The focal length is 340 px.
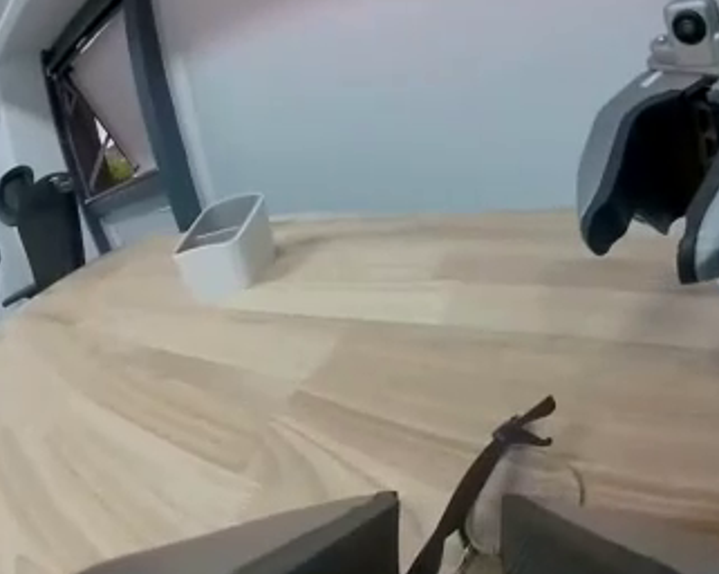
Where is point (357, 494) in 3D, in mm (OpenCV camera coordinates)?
(-5, 97, 143)

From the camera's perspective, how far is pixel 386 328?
0.27 meters

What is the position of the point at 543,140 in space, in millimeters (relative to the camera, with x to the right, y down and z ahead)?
(443, -389, 748)

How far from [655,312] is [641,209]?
0.12 m

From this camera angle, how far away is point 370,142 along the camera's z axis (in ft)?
3.20

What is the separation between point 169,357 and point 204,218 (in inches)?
9.29

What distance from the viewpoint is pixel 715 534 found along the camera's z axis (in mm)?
64

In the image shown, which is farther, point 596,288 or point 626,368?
point 596,288

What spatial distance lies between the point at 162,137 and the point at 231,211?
1050mm

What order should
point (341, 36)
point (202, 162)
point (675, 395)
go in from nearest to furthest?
point (675, 395) < point (341, 36) < point (202, 162)

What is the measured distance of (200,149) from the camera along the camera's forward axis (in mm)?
1294

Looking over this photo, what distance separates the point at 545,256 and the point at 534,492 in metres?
0.27

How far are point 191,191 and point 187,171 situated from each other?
8.1 cm

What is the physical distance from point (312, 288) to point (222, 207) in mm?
224

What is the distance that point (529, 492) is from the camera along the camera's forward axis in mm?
117

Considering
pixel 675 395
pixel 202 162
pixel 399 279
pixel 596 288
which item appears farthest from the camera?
pixel 202 162

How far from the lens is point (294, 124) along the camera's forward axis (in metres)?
1.06

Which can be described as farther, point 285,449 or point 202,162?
point 202,162

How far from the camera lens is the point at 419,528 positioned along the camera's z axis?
0.404ft

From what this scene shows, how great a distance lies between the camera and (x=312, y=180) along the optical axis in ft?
3.70

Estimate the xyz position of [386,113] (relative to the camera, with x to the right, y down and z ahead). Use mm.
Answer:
(59, -487, 914)

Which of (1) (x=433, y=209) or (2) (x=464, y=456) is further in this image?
(1) (x=433, y=209)

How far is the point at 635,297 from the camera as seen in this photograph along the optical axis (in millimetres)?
222
